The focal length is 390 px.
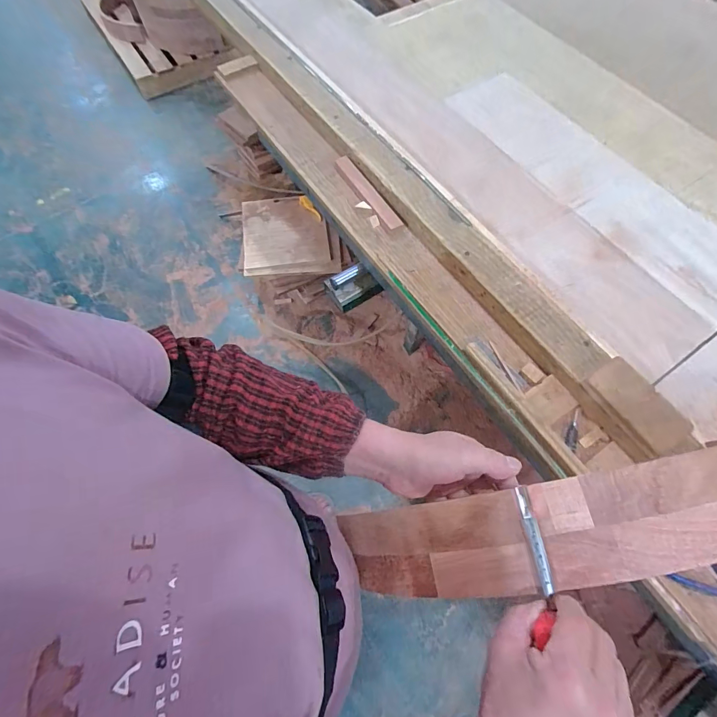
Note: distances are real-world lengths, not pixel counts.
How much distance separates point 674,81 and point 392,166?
1.159 metres

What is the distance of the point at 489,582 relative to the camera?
35.0cm

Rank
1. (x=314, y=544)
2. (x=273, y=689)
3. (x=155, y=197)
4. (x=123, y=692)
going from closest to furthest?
(x=123, y=692) < (x=273, y=689) < (x=314, y=544) < (x=155, y=197)

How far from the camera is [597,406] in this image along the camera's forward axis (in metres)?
0.601

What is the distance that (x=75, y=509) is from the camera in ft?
0.593

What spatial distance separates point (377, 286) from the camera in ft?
2.947

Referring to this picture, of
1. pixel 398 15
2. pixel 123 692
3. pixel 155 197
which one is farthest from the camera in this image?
pixel 155 197

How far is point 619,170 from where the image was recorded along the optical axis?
2.915ft

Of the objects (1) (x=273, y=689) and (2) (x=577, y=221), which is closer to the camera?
(1) (x=273, y=689)

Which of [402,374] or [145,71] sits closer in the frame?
[402,374]

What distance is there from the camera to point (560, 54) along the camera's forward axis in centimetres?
110.2

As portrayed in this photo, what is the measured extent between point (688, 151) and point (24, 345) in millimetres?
1308

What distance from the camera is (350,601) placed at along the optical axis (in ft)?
1.165

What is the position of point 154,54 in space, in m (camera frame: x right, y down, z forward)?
(-1.039, -1.547, 1.979)

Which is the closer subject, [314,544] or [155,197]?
[314,544]

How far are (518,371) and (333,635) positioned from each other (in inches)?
20.16

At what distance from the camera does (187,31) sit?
1844mm

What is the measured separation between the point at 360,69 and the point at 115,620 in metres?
1.403

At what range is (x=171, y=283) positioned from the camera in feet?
5.346

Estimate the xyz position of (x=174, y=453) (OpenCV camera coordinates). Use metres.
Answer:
(-0.121, 0.063, 0.256)

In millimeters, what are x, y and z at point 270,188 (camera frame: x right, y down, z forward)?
(-389, -756, 1727)

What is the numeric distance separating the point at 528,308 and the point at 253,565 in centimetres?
59.6

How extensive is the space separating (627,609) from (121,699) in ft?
4.756
